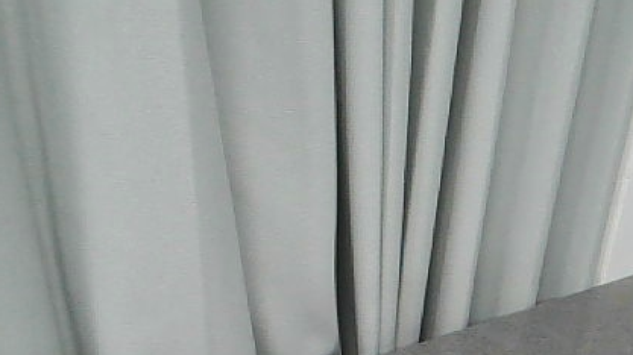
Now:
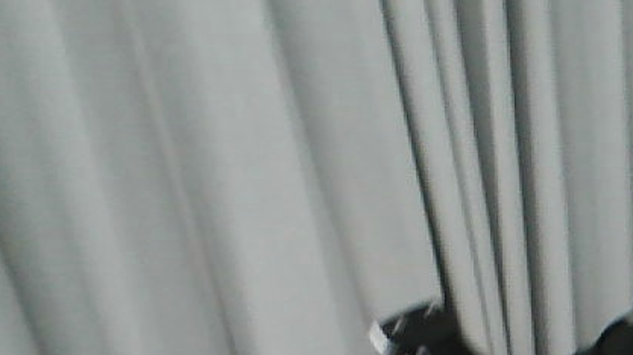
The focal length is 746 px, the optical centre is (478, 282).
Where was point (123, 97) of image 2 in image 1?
out of view
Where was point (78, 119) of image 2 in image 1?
out of view
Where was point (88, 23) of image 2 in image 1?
out of view
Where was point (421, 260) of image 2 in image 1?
[319, 127]
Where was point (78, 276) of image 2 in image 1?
out of view
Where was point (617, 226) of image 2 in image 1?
[551, 133]
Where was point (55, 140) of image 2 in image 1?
out of view
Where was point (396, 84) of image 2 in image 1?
out of view
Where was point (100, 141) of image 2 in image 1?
out of view
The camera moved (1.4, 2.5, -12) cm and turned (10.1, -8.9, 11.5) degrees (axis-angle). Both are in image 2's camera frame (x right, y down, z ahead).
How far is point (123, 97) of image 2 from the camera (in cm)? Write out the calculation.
Same point in image 1: out of view, so can't triangulate
Depth by eye ≈ 58.8 cm
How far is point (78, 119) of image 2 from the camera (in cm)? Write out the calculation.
Same point in image 1: out of view, so can't triangulate
Depth by eye ≈ 56.1 cm
